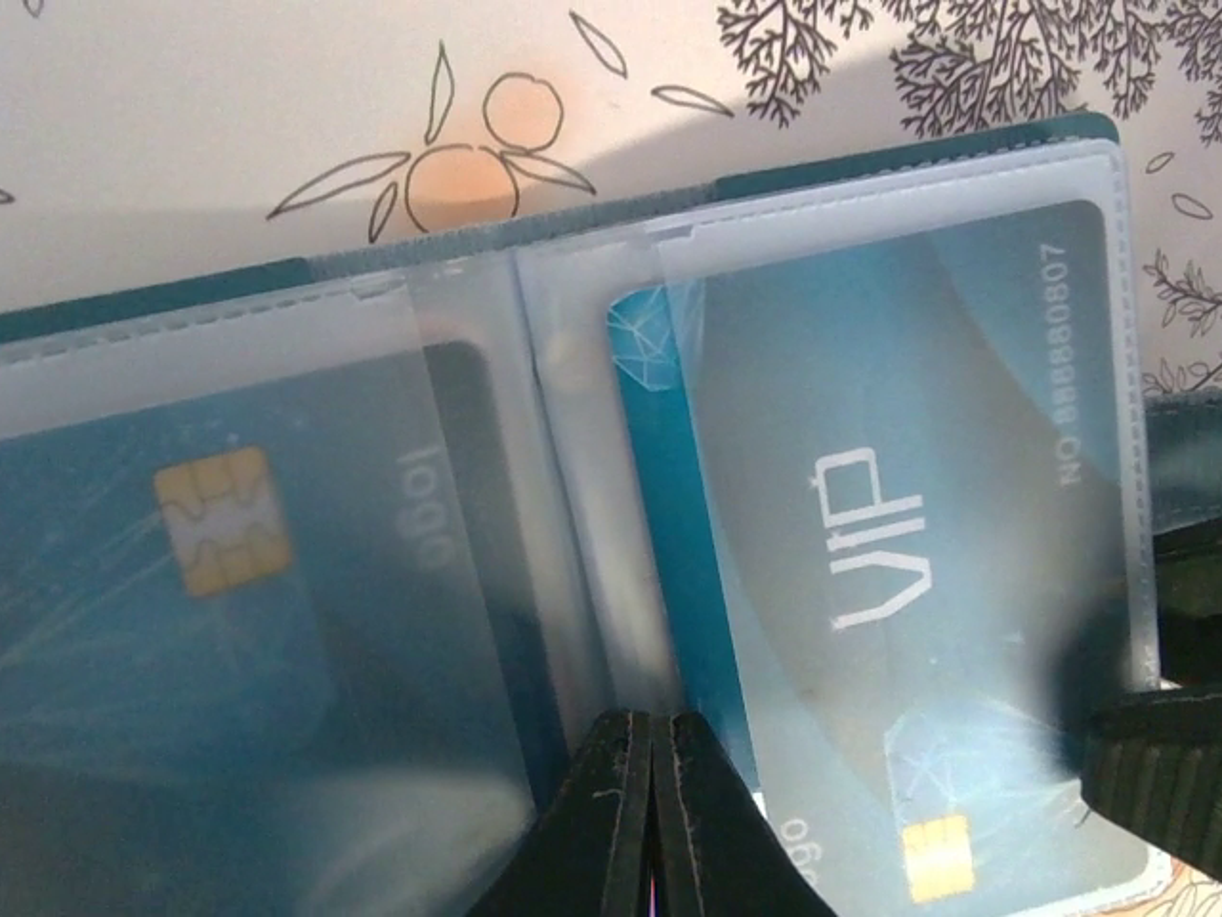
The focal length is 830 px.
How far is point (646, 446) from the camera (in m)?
0.087
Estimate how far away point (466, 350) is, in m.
0.080
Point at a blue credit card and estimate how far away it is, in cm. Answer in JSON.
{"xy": [869, 383], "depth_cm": 8.7}
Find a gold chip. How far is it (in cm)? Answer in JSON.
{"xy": [216, 491], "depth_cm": 6.9}
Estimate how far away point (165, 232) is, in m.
0.075
